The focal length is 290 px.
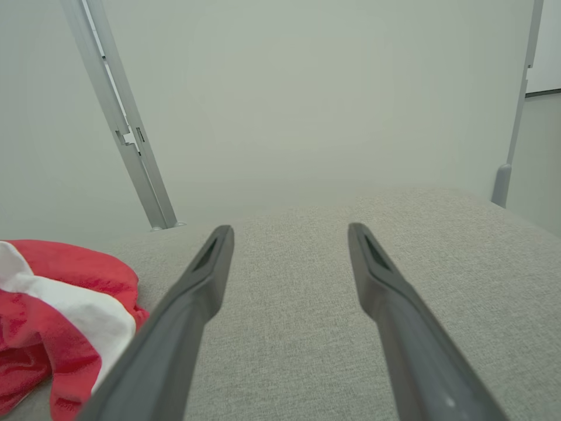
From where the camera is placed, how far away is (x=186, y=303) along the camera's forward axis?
0.252 ft

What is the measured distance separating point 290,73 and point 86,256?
56.4 cm

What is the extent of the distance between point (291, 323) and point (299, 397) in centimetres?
6.3

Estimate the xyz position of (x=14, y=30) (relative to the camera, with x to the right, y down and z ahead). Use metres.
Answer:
(-0.551, -0.375, 0.567)

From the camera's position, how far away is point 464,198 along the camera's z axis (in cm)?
43.5

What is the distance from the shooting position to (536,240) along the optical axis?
0.33 meters

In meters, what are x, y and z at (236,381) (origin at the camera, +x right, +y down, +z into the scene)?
(-0.033, 0.131, 0.220)

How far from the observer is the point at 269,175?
0.76 meters

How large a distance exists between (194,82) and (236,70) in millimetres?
99

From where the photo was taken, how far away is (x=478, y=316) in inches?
9.58

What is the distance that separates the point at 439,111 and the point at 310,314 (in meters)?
0.69

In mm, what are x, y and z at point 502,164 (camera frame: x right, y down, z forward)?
(632, -132, 811)

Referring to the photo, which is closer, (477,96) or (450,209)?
(450,209)

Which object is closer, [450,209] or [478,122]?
[450,209]

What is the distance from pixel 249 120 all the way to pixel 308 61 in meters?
0.19

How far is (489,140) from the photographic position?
776mm

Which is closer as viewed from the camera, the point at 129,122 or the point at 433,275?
the point at 433,275

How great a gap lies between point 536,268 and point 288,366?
266 mm

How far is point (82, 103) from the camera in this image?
0.64 m

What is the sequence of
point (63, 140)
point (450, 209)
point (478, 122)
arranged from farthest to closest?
point (478, 122), point (63, 140), point (450, 209)

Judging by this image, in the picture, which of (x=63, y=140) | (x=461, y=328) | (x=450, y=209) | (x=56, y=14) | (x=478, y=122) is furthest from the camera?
(x=478, y=122)

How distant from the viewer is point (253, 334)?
25.6cm

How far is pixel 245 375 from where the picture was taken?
0.22 metres
